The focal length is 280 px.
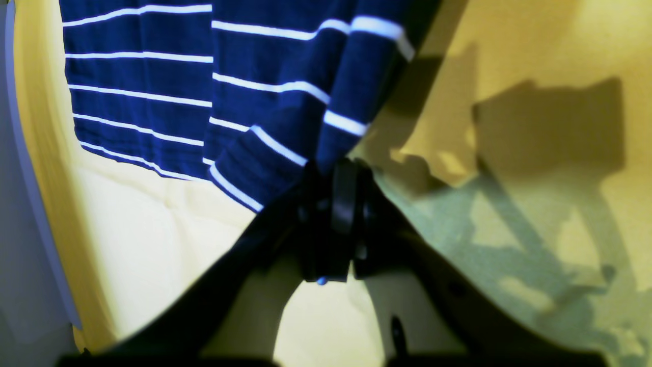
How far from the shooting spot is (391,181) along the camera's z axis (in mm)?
142

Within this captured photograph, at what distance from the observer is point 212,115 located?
0.597 ft

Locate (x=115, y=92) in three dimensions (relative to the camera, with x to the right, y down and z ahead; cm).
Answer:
(-18.0, -7.8, 22.8)

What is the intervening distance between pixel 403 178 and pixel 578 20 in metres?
0.084

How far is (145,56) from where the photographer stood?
0.636ft

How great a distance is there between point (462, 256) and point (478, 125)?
2.46 inches

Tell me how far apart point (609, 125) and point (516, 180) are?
3.3 cm

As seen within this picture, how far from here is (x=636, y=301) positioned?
103 mm

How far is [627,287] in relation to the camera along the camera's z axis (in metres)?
0.104

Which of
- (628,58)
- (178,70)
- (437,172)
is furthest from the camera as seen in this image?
(178,70)

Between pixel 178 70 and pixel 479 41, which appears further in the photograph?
pixel 178 70

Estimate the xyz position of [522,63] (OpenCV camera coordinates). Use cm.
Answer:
(7.0, -4.5, 10.0)

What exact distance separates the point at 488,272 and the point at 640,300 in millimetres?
52

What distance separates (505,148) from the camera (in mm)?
111

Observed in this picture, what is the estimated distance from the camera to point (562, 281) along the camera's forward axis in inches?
4.52

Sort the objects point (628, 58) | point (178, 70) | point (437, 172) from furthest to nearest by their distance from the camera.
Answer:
point (178, 70) → point (437, 172) → point (628, 58)

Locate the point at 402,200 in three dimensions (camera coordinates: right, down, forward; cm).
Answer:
(3.6, 0.7, 14.2)

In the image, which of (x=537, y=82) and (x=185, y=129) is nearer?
(x=537, y=82)

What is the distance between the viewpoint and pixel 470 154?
0.390 feet

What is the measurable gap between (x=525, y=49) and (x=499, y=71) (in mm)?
10

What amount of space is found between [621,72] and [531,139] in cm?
3.1

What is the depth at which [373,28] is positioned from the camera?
95mm

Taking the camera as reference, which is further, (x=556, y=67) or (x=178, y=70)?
(x=178, y=70)
